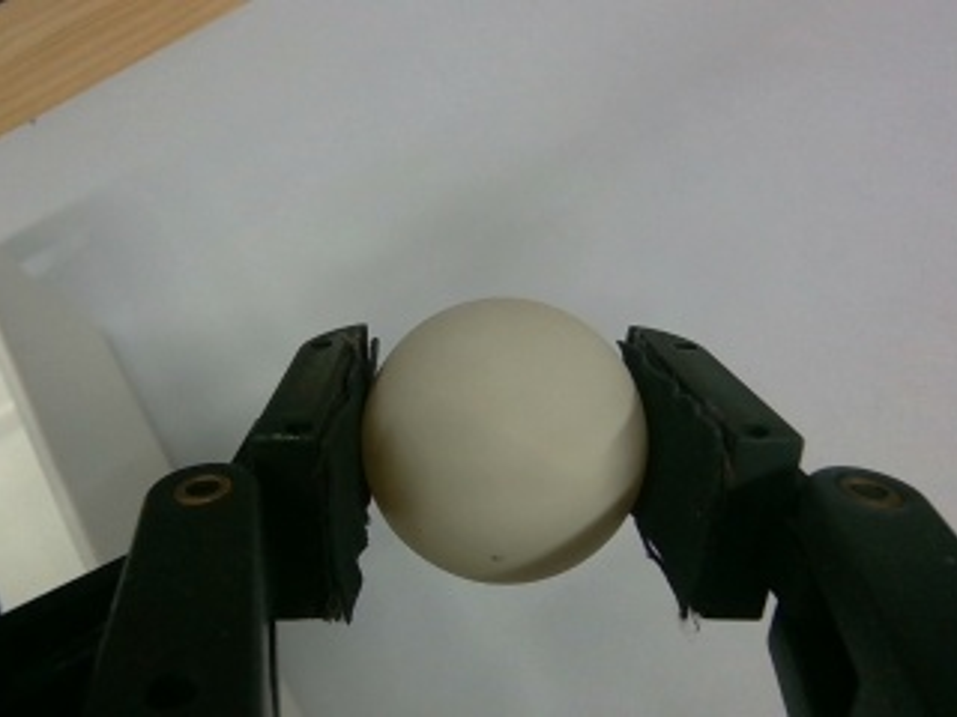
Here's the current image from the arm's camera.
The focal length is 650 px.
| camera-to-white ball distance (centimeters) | 8.2 |
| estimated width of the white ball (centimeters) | 3.8 |
